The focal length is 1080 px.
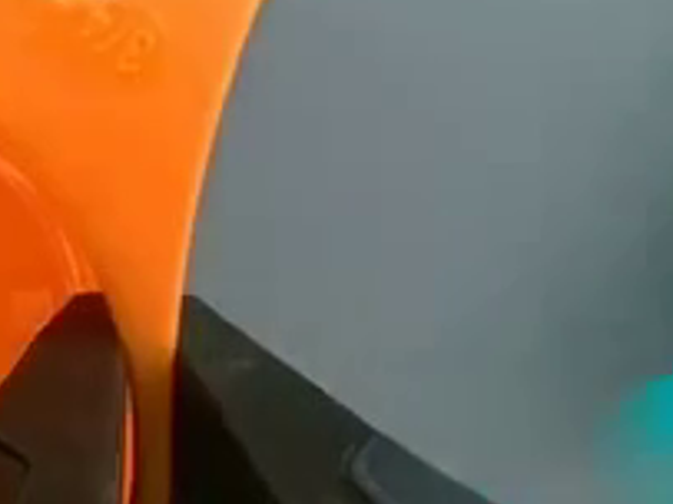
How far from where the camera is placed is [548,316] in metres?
0.209

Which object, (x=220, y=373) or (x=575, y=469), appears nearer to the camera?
(x=220, y=373)

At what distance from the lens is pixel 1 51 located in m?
0.100

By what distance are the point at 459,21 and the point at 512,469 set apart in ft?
0.264

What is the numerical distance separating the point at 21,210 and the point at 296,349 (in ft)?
0.274

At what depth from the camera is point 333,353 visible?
201 mm

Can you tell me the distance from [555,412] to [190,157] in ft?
0.402

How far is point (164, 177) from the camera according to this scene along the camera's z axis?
0.103m

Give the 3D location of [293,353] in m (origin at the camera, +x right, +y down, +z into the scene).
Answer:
(-0.008, 0.018, 0.199)

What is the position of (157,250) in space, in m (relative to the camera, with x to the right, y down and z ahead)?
(-0.017, 0.000, 0.101)

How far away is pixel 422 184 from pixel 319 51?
30mm

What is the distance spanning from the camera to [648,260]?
0.213 m

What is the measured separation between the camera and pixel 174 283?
3.96 inches

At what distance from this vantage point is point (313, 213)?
19.9cm

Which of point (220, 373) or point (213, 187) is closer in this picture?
point (220, 373)

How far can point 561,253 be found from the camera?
209mm

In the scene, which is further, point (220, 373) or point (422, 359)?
point (422, 359)

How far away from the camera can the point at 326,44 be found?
200 mm

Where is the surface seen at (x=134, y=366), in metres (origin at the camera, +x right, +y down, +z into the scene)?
(-0.017, 0.010, 0.090)

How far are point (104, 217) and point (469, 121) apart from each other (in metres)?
0.116

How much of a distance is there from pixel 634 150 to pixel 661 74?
1.5 cm
